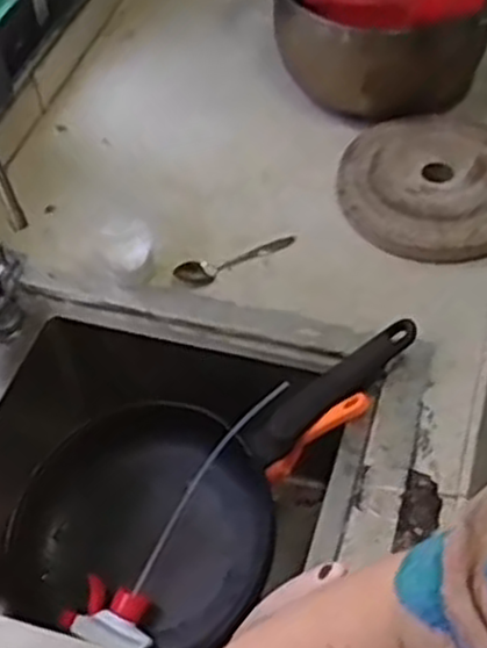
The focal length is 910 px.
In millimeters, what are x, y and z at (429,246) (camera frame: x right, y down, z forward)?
(193, -79, 949)

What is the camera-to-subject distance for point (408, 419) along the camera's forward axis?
80.8 centimetres

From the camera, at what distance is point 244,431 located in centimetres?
86.9

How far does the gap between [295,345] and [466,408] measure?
0.170m

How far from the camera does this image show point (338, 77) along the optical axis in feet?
3.638

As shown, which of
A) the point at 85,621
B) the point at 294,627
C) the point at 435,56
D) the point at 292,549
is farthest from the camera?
the point at 435,56

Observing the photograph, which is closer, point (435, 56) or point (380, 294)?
point (380, 294)

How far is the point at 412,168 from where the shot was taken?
3.335 ft

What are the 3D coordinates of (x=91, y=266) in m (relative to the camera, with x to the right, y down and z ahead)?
(-0.150, -0.056, 0.900)

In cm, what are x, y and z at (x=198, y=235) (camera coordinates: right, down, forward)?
(-5.0, -9.8, 101.5)

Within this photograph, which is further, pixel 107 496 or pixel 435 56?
pixel 435 56

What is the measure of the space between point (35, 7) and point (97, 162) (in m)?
0.237

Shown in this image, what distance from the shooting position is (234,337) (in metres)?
0.888

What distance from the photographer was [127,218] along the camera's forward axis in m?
0.925

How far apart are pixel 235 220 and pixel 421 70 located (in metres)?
0.291

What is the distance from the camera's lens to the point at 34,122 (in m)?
1.102

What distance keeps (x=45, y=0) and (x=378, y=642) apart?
1.005 meters

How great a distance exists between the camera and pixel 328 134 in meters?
1.102

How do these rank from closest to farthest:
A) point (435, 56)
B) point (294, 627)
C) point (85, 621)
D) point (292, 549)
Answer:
point (294, 627) < point (85, 621) < point (292, 549) < point (435, 56)

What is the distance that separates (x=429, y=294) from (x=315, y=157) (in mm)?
272

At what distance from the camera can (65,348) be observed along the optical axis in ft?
3.096

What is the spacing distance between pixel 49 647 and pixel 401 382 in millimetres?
384

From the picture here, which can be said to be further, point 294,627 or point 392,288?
point 392,288
